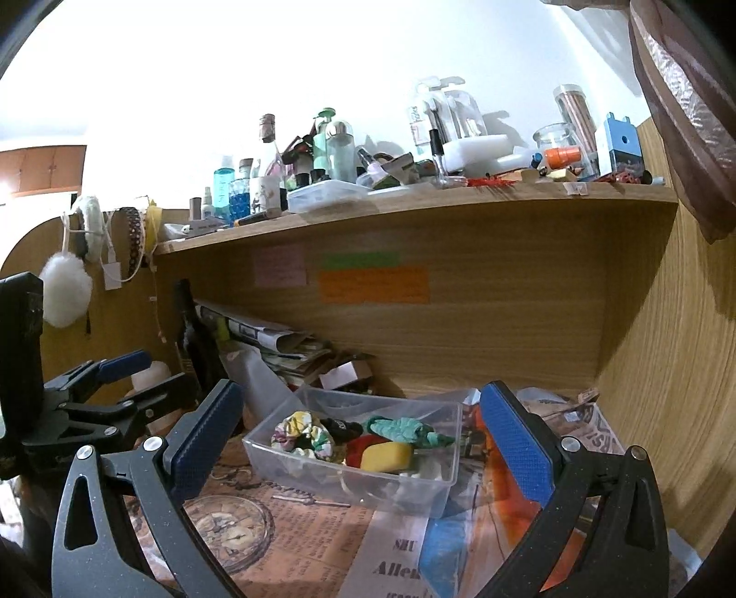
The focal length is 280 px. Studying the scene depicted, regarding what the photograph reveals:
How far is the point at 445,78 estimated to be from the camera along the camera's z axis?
1.071 feet

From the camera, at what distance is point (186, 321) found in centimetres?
40.6

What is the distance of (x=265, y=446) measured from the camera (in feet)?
0.968

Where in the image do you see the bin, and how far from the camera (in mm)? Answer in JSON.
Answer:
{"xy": [405, 494], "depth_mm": 247}

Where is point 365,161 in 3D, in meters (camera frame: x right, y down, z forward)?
(0.004, -0.206, 0.370)

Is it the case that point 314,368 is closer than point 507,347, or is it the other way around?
point 507,347

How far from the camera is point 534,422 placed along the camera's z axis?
73 mm

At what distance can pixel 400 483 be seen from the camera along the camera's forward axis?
0.802 ft

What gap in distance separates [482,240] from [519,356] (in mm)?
203

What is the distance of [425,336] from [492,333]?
117 mm

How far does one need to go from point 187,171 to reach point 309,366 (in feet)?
2.209

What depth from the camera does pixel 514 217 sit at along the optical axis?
0.370 meters

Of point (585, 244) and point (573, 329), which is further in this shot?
point (573, 329)

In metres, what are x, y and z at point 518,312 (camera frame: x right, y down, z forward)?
(0.253, 0.011, 0.411)

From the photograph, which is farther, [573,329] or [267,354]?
[267,354]

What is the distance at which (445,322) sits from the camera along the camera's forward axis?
46.5 cm

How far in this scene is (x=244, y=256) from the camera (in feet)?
1.980

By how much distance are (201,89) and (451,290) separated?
959mm
